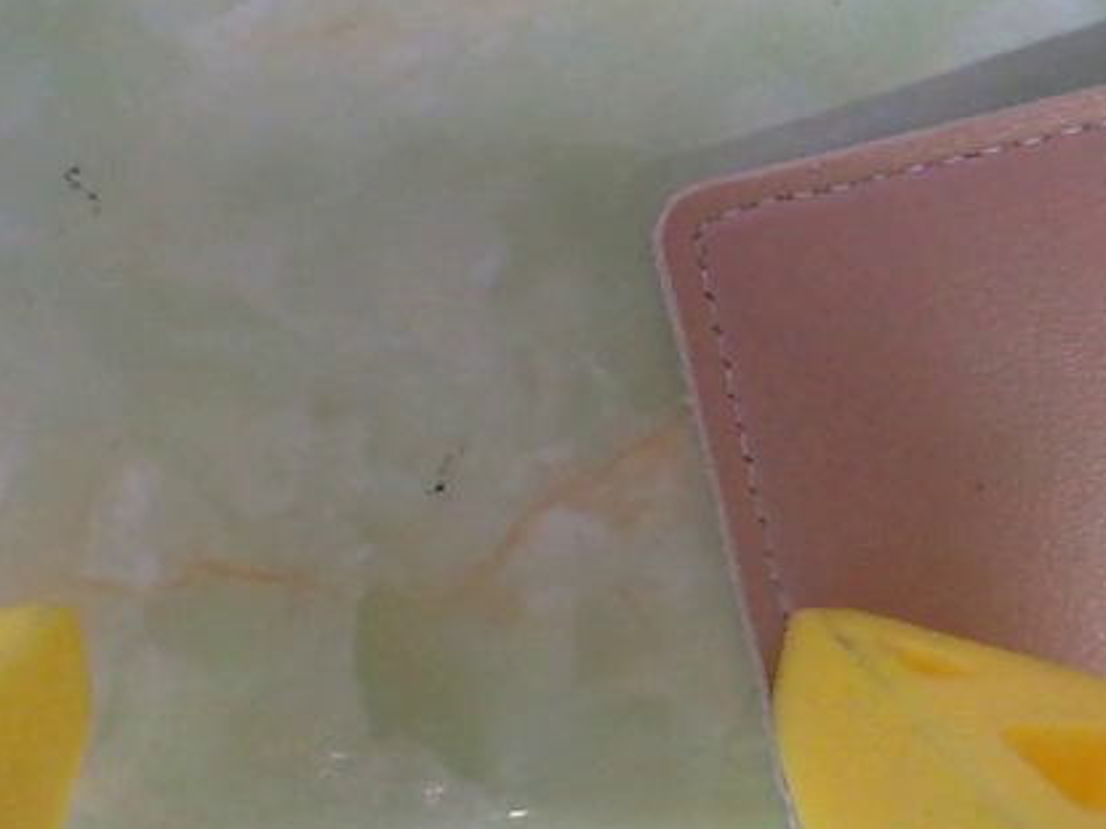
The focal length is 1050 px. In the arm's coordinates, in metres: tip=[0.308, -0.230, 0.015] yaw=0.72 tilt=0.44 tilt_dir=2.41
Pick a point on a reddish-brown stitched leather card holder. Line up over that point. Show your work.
Reddish-brown stitched leather card holder: pixel (982, 339)
Spot straight below the gripper: (434, 584)
Offset right in the image ~ 0.047 m
Offset up in the image ~ 0.024 m
Image right, in the arm's axes = (cos(yaw), sin(yaw)) = (cos(0.72), sin(0.72)) = (0.752, 0.659)
Image up, in the arm's axes = (-sin(yaw), cos(yaw)) = (-0.659, 0.752)
Move = offset right * image right + offset up * image up = 0.047 * (0.752, 0.659) + 0.024 * (-0.659, 0.752) = (0.020, 0.049) m
Target = tip + move = (0.308, -0.230) + (0.020, 0.049) = (0.328, -0.181) m
Length of the move = sqrt(0.020**2 + 0.049**2) = 0.053 m
Lined up to begin with (within 0.02 m)? 0.053 >= 0.02, so no
